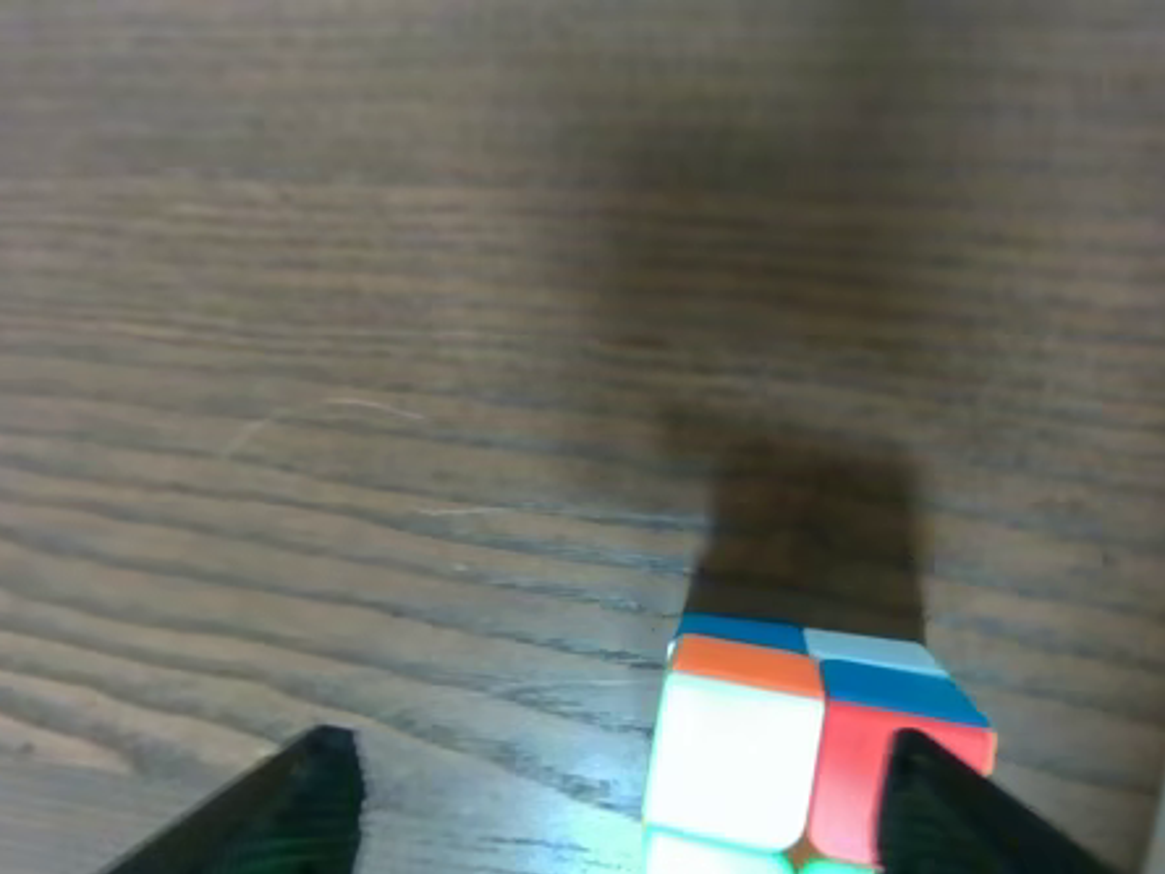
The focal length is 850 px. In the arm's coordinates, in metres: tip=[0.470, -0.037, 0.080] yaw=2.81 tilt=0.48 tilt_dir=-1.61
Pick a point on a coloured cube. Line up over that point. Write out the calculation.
Coloured cube: at (789, 705)
Going straight down, the gripper lands at: (661, 634)
Gap right in the picture: about 0.024 m
Gap up in the picture: about -0.001 m
Picture right, in the arm's axes = (cos(yaw), sin(yaw)) = (cos(2.81), sin(2.81)) = (-0.946, 0.326)
Picture up, in the arm's axes = (-sin(yaw), cos(yaw)) = (-0.326, -0.946)
Move = gap right * picture right + gap up * picture up = 0.024 * (-0.946, 0.326) + (-0.001) * (-0.326, -0.946) = (-0.022, 0.009) m
Goal = tip + move = (0.470, -0.037) + (-0.022, 0.009) = (0.448, -0.028) m
Length of the move = sqrt((-0.022)^2 + 0.009^2) = 0.024 m
Lined up to begin with (within 0.02 m)? 0.024 >= 0.02, so no
